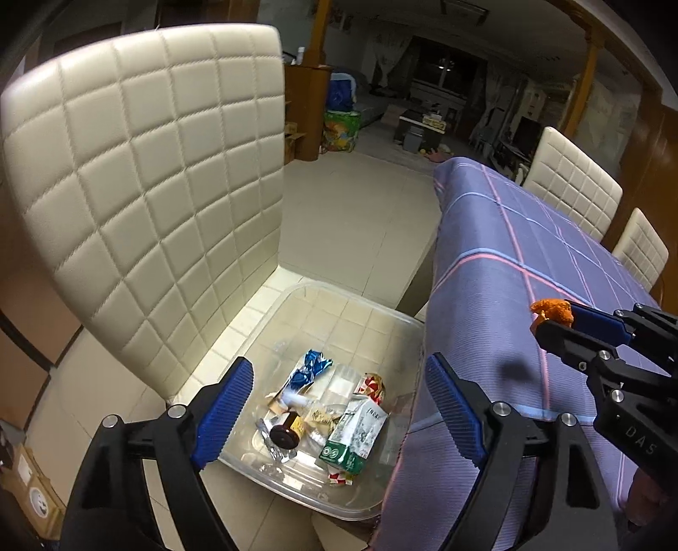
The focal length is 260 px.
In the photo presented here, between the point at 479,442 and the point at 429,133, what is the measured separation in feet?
11.09

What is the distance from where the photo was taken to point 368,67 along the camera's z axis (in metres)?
4.08

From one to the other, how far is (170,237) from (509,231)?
423 mm

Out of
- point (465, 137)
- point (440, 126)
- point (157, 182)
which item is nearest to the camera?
point (157, 182)

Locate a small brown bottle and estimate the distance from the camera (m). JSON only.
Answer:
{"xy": [284, 433], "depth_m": 0.304}

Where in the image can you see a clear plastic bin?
[322, 503]

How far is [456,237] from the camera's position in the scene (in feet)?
0.97

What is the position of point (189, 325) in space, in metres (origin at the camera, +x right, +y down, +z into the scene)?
(-0.227, 0.058, 0.346)

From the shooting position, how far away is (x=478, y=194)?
34.7 centimetres

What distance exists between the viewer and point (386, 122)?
3676mm

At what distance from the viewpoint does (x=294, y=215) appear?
1511 mm

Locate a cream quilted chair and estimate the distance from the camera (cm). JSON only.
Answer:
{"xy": [140, 186], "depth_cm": 18.7}

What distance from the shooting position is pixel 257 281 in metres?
0.52

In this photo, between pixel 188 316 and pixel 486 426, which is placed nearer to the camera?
pixel 486 426

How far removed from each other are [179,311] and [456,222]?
15.71 inches

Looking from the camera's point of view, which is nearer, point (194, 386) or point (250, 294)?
point (194, 386)

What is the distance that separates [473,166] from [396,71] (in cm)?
574.4

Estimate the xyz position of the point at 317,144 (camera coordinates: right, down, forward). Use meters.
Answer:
(-0.188, -1.243, 2.018)

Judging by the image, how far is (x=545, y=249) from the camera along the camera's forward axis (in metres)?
0.28

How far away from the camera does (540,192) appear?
1.816 feet
